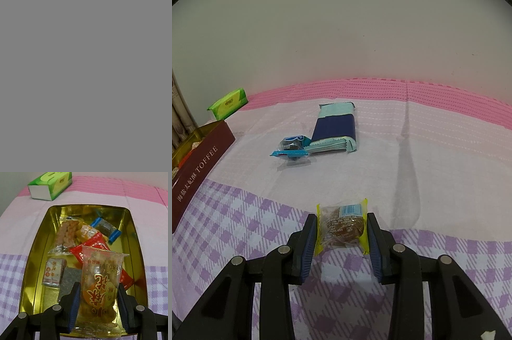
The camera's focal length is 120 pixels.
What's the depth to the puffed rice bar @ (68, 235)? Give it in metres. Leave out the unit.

0.223

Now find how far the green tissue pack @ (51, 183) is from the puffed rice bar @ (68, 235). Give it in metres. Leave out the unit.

0.187

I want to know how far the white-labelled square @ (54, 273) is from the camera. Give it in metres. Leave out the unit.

0.181

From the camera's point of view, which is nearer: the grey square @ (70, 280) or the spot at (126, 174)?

grey square @ (70, 280)

